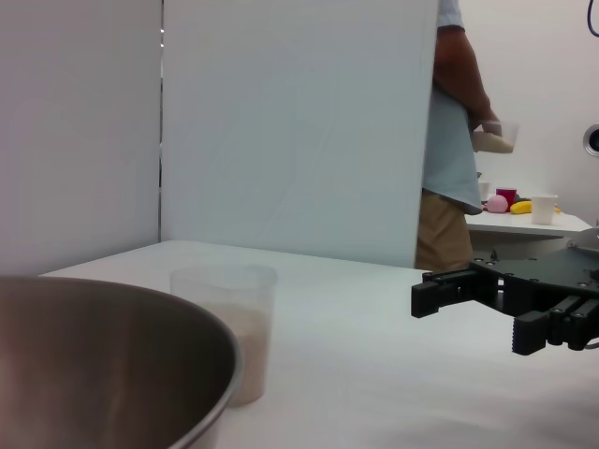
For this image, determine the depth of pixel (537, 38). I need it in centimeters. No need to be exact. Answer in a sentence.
The camera sees pixel (537, 38) at a depth of 218 cm.

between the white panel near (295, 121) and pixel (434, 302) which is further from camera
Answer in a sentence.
Of the white panel near (295, 121) and pixel (434, 302), the one farther from the camera is the white panel near (295, 121).

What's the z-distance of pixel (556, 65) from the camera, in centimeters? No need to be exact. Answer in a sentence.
The distance from the camera to pixel (556, 65) is 217 cm.

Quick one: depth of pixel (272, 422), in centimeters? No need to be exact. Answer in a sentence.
The camera is separated from pixel (272, 422) by 34 cm.

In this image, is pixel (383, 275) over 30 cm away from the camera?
Yes.

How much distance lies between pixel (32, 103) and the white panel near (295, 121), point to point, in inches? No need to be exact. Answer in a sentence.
Going straight from pixel (32, 103) to the white panel near (295, 121) covers 13 in.

